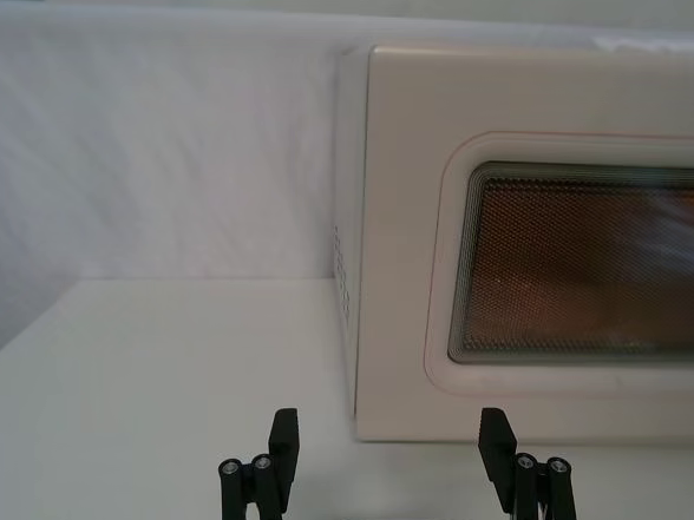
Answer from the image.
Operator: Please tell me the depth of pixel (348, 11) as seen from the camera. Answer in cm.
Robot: 56.5 centimeters.
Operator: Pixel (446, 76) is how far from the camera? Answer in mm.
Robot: 209 millimeters.
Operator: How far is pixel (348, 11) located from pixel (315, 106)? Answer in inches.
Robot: 6.1 inches.
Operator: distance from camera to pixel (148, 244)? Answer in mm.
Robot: 549 millimeters.
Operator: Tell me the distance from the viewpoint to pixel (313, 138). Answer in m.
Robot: 0.516 meters.
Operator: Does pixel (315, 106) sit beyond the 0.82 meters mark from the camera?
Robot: Nope.
